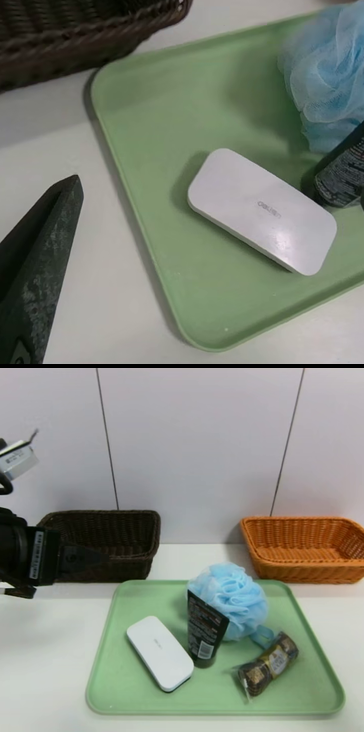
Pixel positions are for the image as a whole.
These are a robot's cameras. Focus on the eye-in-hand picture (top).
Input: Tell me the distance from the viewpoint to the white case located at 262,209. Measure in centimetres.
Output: 31.2 cm.
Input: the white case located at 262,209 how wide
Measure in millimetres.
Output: 63 mm.
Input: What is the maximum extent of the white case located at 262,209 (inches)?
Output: 5.1 in.
